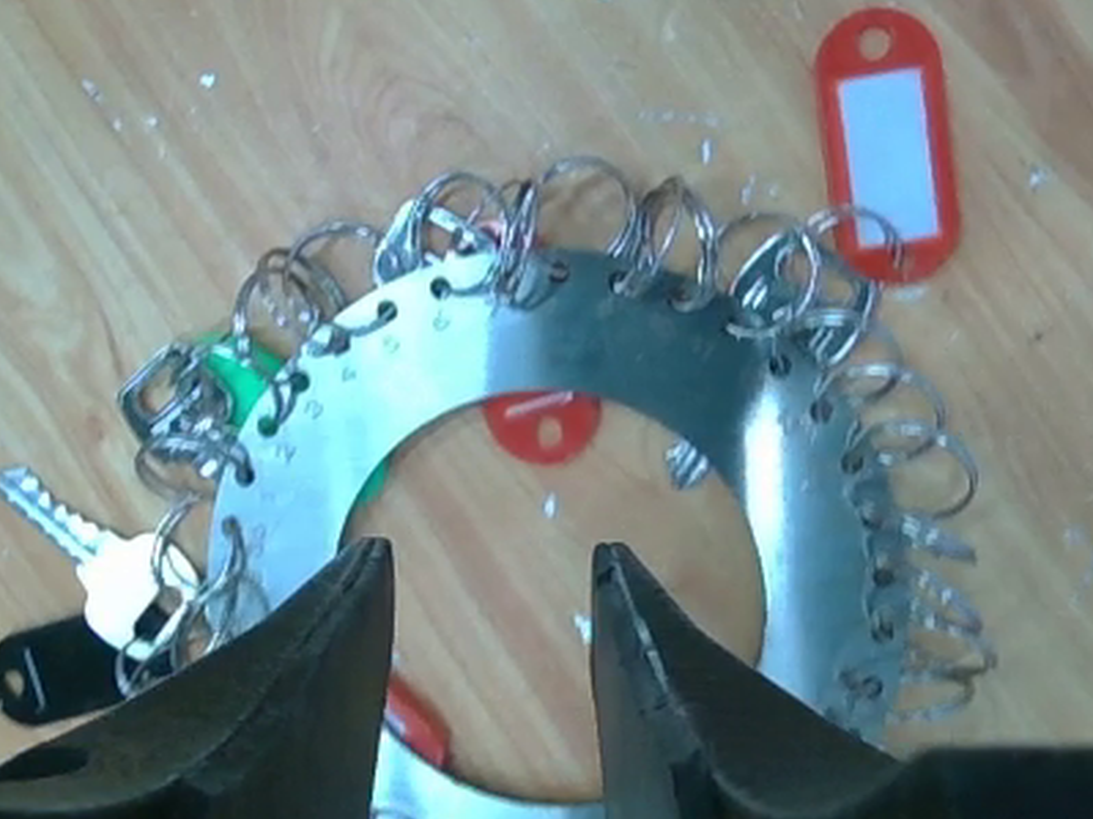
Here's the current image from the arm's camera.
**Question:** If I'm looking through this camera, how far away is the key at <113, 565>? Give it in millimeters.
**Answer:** 232 millimeters

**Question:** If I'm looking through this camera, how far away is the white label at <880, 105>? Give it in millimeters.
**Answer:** 192 millimeters

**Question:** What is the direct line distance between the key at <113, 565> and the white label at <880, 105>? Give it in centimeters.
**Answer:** 18.2 centimeters

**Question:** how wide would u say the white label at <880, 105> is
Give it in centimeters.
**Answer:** 1.4 centimeters

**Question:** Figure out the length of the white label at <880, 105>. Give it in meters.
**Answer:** 0.028 meters

